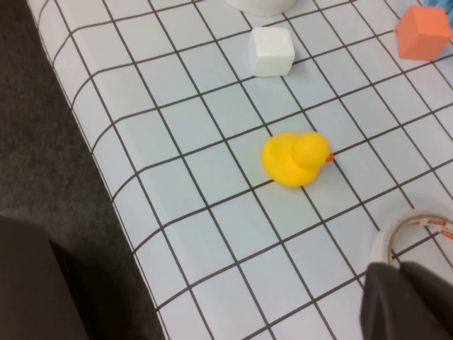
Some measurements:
Prompt: From the camera's viewpoint, on which side of the yellow duck is the tape roll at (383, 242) not located: right or left?
Response: left

Prompt: Facing the camera, which way do I nudge the yellow duck so it gets nearer the tape roll, my right or left?
Response: left

